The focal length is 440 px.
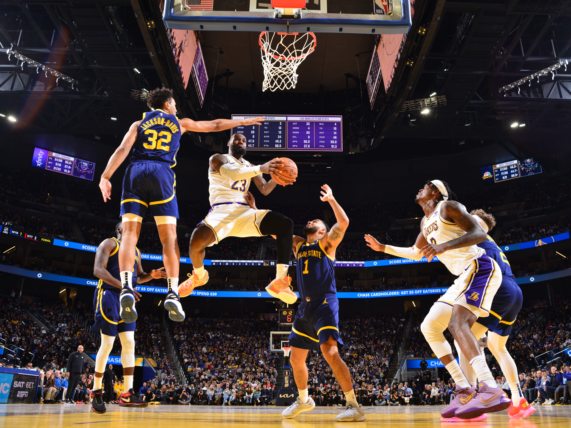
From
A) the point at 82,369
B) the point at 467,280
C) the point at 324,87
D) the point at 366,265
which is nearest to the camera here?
the point at 467,280

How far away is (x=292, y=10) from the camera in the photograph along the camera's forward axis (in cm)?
578

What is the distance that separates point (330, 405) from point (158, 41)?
15162 millimetres

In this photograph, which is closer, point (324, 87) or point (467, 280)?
point (467, 280)

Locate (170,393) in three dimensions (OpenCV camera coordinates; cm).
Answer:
(-480, 750, 1854)

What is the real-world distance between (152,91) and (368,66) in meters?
17.2

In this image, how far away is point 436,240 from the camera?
16.1 feet

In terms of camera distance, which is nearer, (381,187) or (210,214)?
(210,214)

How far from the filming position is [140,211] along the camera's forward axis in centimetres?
450

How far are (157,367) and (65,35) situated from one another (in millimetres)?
15994

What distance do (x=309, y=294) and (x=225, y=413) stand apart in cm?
376

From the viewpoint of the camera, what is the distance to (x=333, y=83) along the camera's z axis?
2199 cm

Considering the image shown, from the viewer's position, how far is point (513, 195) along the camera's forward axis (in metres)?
30.3

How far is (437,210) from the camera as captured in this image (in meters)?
4.79

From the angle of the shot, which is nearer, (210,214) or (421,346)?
(210,214)

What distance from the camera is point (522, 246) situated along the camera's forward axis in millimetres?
25790

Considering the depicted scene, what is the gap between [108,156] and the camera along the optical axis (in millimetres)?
31009

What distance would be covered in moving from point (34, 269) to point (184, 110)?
49.9 feet

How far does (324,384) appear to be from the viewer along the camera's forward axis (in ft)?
67.0

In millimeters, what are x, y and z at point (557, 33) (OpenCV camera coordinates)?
(10046, -6676, 16268)

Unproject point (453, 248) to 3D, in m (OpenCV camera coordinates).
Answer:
(1.62, 0.33, 4.26)

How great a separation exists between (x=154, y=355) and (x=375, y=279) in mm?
16383

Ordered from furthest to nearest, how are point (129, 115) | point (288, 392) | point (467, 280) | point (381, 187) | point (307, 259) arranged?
1. point (381, 187)
2. point (129, 115)
3. point (288, 392)
4. point (307, 259)
5. point (467, 280)
